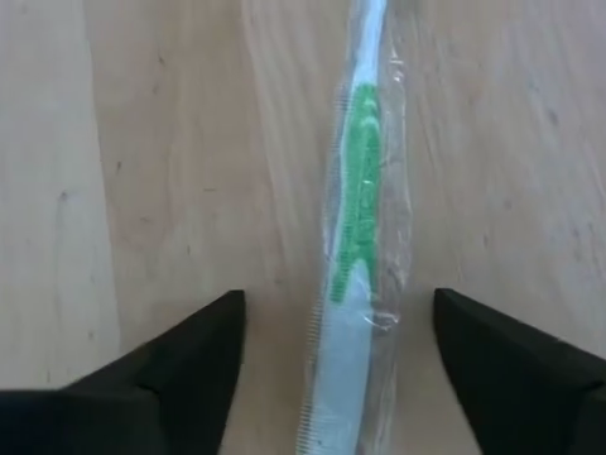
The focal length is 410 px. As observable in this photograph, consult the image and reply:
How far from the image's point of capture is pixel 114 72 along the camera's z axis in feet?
0.36

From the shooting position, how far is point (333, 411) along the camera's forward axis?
0.322 feet

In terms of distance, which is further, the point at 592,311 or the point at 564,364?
the point at 592,311

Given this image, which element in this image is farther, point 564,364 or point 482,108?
point 482,108

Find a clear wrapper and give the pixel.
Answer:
(355, 239)

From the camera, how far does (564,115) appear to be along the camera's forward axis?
0.355ft

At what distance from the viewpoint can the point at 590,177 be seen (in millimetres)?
106

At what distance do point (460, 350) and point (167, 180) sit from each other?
0.08 meters

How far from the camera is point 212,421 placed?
0.260 feet

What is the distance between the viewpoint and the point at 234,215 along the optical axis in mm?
105

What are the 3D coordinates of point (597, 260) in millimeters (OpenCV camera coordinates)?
(75, 9, 104)

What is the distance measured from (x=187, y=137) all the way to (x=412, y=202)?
0.06 meters

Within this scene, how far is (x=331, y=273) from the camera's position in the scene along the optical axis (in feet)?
0.34

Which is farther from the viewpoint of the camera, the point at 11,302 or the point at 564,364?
the point at 11,302

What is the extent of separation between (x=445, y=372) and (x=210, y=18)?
11.1 centimetres

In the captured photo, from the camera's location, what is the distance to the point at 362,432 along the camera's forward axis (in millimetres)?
98

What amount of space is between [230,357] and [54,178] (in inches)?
2.60

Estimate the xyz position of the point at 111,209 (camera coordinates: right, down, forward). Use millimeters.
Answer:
(-50, -5, 105)
